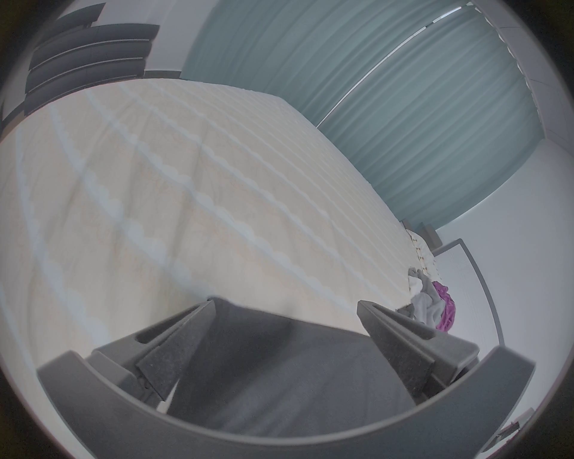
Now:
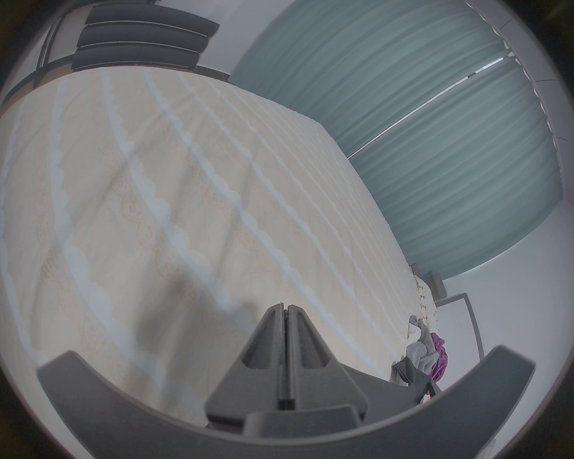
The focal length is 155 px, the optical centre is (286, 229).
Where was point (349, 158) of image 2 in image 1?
[318, 125]
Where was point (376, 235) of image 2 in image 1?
[357, 195]
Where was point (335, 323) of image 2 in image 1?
[321, 286]
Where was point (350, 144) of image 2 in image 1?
[316, 111]
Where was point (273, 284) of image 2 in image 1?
[238, 256]
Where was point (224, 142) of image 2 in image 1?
[171, 133]
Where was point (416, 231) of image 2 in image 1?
[399, 186]
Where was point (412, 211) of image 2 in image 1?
[391, 167]
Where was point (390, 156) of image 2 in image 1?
[359, 116]
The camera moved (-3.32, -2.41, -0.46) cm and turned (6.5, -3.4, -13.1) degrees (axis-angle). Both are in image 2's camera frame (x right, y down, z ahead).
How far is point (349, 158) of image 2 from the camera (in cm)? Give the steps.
Same point in image 1: (318, 125)
Lens distortion: too large to triangulate
Depth by eye ≈ 123.8 cm
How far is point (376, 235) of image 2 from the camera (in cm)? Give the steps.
Same point in image 1: (357, 195)
Lens distortion: too large to triangulate
Depth by eye ≈ 58.3 cm
